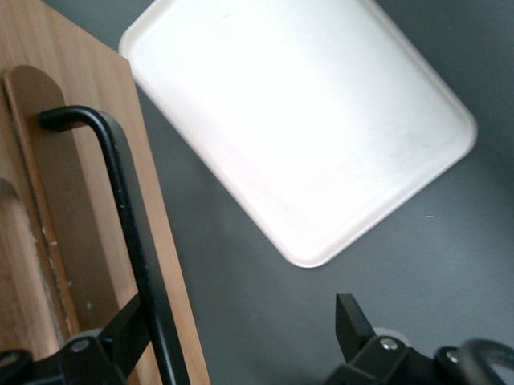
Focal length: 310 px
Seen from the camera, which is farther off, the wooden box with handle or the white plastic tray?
white plastic tray
